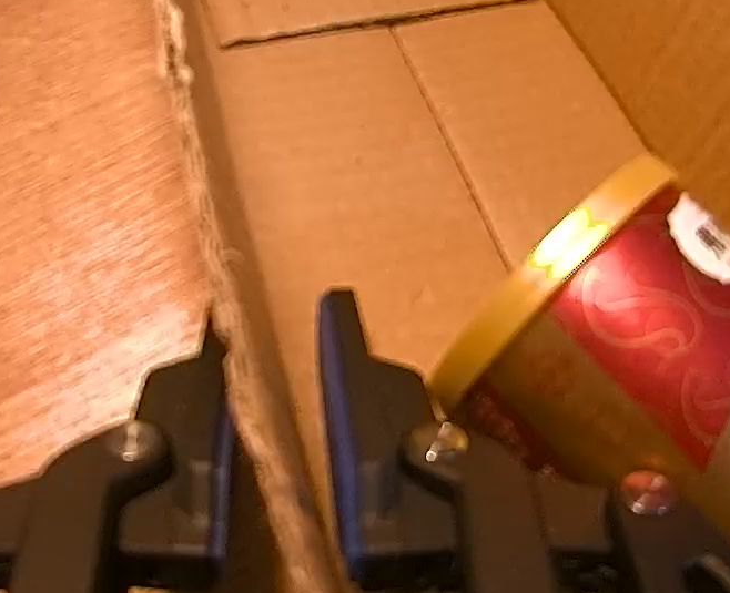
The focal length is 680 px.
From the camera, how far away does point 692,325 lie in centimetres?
8.6

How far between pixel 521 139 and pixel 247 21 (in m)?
0.08

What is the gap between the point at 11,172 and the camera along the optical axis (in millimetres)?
145

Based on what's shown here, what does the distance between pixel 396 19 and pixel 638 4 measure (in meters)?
0.07

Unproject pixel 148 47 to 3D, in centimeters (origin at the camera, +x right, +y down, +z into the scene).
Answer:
(-5.9, -6.7, 16.9)

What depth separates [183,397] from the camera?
93mm

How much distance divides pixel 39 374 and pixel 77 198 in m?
0.04

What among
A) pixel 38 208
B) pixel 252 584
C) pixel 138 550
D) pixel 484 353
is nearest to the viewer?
pixel 138 550

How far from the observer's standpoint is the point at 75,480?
0.240 ft

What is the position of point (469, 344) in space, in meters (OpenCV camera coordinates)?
(0.015, 0.007, 0.095)

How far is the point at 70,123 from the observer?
0.505 ft

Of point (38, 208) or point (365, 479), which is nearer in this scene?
point (365, 479)

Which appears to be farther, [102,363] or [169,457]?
[102,363]

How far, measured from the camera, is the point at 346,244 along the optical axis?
0.15m

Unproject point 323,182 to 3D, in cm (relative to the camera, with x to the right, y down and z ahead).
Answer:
(-1.0, -2.7, 15.6)

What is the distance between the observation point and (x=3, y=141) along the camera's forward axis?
0.15 m

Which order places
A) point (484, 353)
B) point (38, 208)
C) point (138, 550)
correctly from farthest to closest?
point (38, 208) > point (484, 353) > point (138, 550)

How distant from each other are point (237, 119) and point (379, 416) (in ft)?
0.32

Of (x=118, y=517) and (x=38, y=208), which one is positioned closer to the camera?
(x=118, y=517)

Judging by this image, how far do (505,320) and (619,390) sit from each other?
0.02 m

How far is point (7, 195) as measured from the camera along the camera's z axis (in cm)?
14.2

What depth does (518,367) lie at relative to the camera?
0.09m

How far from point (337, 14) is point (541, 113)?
0.06 metres
